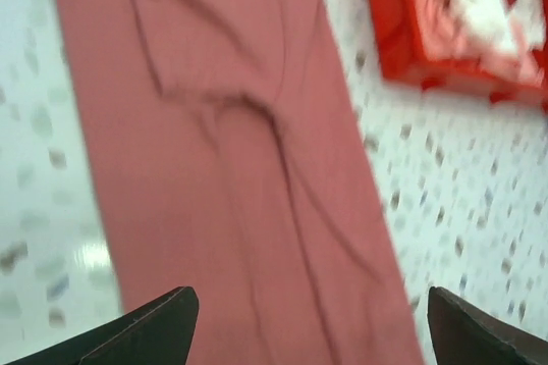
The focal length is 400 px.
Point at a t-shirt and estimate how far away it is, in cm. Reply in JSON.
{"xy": [235, 238], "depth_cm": 35.0}
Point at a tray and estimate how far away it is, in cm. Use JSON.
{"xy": [407, 53], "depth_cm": 43.2}
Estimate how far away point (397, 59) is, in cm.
45.1
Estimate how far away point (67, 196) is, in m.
0.29
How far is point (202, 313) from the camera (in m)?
0.32
